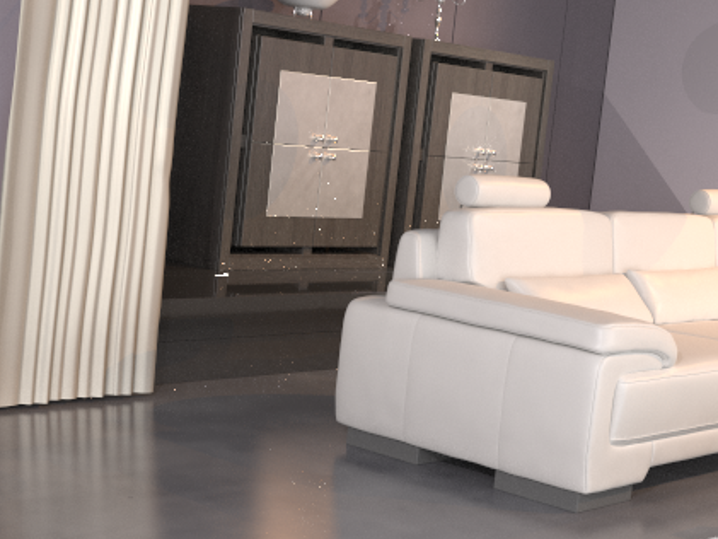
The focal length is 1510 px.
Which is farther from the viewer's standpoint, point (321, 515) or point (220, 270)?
point (220, 270)

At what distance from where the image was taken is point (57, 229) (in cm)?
464

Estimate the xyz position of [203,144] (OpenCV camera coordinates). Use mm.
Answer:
(-643, -521, 6294)

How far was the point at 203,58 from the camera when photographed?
20.6 feet

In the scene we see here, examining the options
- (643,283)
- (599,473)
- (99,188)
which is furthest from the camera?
(643,283)

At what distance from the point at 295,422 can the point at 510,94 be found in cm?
314

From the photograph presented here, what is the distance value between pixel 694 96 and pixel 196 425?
4745 mm

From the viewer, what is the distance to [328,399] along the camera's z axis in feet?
17.4

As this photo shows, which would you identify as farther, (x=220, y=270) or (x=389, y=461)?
(x=220, y=270)

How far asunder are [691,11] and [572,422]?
501 centimetres

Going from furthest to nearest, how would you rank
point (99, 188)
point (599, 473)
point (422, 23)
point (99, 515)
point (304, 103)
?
1. point (422, 23)
2. point (304, 103)
3. point (99, 188)
4. point (599, 473)
5. point (99, 515)

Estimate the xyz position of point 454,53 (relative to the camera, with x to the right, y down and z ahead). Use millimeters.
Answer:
(455, -1026, 7179)

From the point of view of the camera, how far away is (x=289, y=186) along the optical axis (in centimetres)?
645

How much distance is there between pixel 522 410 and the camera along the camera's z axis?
13.6 ft

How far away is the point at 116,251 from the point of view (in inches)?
191

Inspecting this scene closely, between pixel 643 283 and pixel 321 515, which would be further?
pixel 643 283

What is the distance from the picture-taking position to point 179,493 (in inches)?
153

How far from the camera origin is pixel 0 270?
450 cm

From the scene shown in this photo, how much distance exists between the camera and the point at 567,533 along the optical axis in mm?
3883

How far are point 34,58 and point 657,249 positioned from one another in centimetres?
230

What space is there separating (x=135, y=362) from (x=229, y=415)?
37 centimetres

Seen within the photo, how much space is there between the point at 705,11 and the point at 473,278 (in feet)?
14.5

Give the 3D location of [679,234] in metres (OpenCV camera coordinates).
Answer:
(1.18, -0.13, 5.54)
